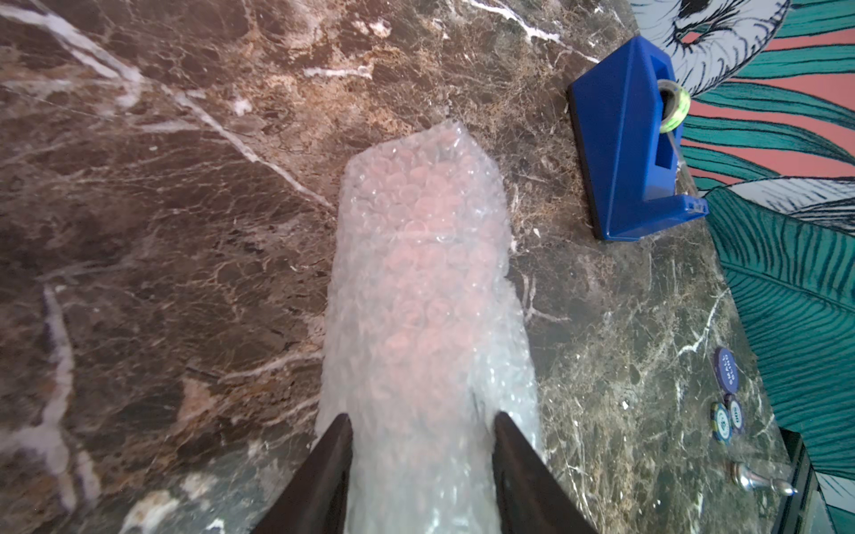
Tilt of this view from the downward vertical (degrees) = 32
